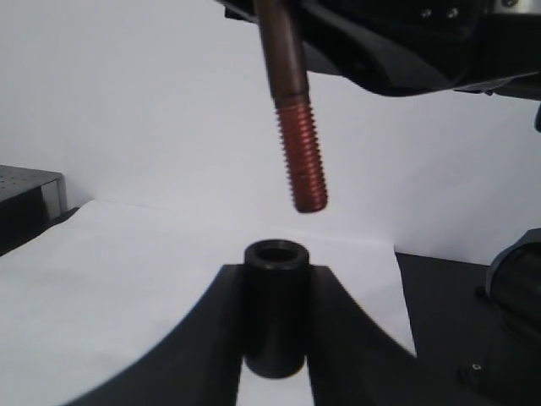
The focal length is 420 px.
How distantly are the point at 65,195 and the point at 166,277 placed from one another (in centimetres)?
34.4

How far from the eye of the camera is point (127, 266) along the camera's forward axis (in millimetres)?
603

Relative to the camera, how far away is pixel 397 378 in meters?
0.07

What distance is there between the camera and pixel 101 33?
682 millimetres

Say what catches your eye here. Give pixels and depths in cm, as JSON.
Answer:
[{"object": "black sleeve", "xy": [275, 317], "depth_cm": 10.4}, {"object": "bolt", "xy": [297, 134], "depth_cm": 10.7}]

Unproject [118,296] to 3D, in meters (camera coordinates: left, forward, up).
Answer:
(0.196, 0.542, -0.144)

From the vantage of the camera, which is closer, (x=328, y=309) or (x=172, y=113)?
(x=328, y=309)

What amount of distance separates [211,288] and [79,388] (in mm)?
394

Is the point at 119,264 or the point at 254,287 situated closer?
the point at 254,287

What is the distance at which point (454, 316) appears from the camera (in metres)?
0.54

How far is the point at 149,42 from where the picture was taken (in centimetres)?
67.3

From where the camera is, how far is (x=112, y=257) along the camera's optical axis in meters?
0.62

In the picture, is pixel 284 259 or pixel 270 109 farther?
pixel 270 109

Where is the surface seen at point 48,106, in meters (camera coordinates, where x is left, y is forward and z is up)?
(0.392, 0.743, 0.139)

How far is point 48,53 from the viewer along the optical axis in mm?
710

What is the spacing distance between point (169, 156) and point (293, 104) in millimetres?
654

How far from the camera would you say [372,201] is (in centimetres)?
69.7

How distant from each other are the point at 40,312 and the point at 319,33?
516 millimetres
